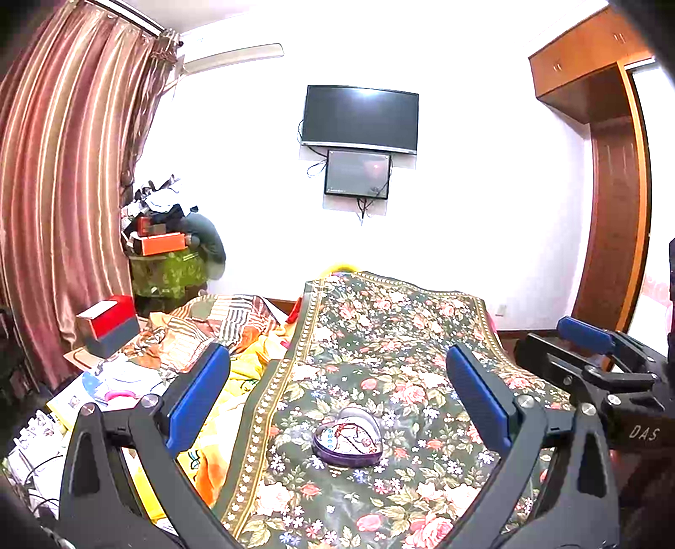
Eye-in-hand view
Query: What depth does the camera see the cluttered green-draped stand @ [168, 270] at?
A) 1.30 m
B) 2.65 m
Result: A
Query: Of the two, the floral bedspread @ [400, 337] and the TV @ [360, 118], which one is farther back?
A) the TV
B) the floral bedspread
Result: A
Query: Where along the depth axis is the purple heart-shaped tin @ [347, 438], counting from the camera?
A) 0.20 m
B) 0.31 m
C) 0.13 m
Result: B
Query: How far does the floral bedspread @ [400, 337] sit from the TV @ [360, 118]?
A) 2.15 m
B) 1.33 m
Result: B
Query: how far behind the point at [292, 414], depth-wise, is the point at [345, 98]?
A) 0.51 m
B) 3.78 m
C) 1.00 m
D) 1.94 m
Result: C
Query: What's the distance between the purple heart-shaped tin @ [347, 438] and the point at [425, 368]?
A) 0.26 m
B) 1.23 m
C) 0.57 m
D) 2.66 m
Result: A
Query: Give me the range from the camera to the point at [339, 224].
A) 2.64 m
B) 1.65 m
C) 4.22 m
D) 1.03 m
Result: B
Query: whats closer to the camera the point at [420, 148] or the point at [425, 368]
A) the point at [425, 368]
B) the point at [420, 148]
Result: A
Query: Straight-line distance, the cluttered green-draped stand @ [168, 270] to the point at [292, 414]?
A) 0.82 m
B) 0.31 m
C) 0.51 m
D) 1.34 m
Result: D
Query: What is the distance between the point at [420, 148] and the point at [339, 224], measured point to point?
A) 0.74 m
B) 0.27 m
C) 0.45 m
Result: A
